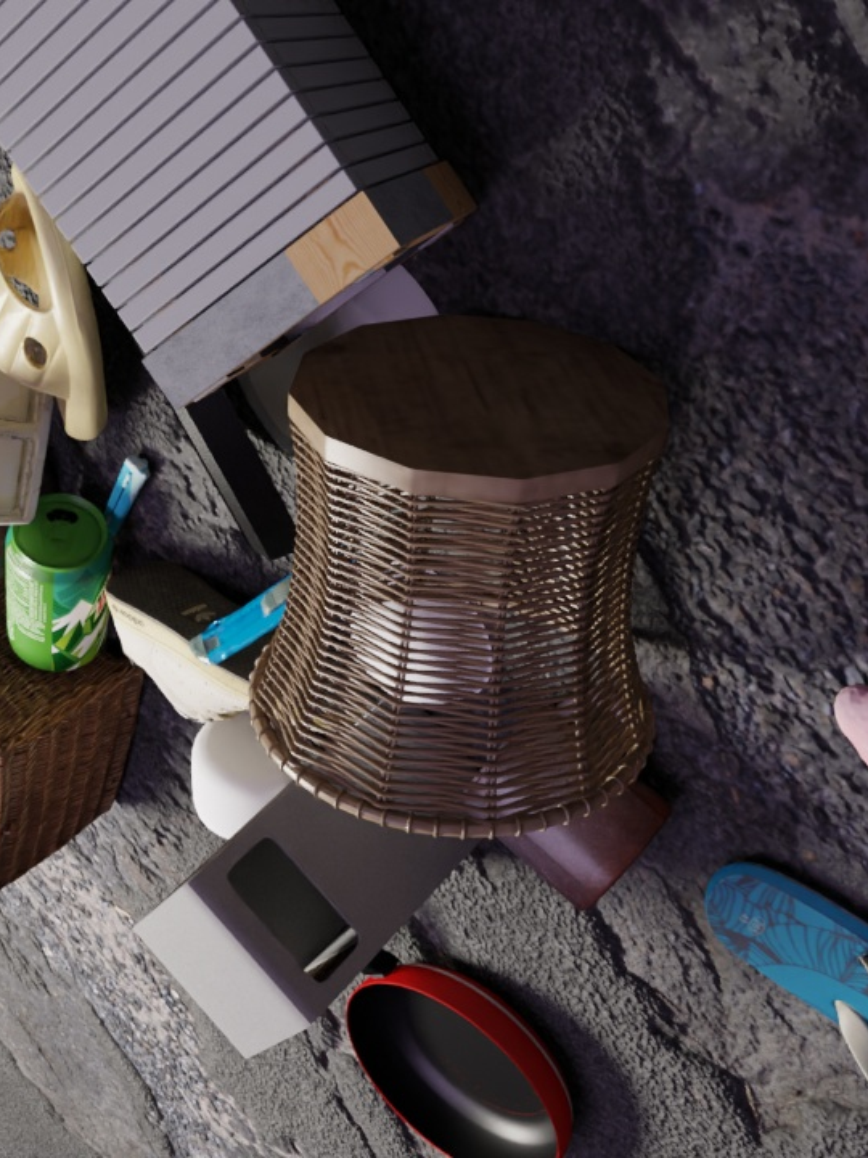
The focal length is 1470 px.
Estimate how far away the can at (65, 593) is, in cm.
118.2
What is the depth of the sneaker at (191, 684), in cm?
109.7
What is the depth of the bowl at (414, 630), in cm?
98.3
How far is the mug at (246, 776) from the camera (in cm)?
114.2
